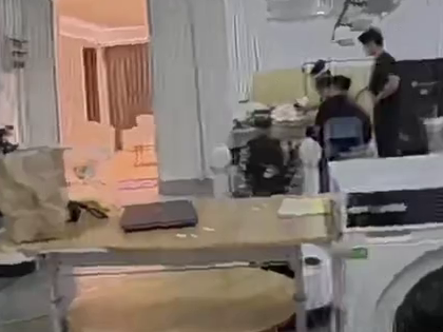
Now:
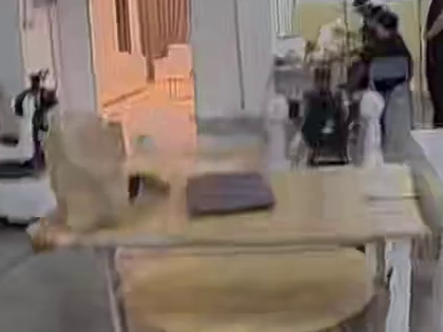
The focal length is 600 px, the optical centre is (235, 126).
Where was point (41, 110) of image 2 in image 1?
[1, 157]
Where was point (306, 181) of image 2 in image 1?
[230, 205]
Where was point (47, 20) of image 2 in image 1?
[16, 84]
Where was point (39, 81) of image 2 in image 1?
[3, 136]
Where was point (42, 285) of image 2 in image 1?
out of view
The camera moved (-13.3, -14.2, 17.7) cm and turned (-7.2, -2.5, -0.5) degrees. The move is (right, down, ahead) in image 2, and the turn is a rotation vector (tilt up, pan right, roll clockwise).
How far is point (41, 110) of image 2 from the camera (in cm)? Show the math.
Match in image 1: (1, 157)
Lens distortion: too large to triangulate
Depth by eye ≈ 362.1 cm
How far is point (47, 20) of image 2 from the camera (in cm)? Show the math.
Match in image 1: (16, 84)
Lens distortion: too large to triangulate
Depth by eye ≈ 606.8 cm
